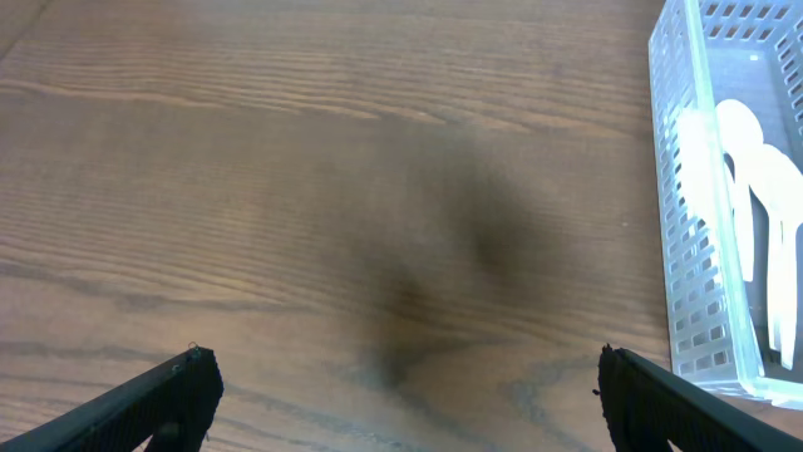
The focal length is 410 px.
How long is a straight line from the fingertips to the white spoon near (740,132) (cm)?
38.1
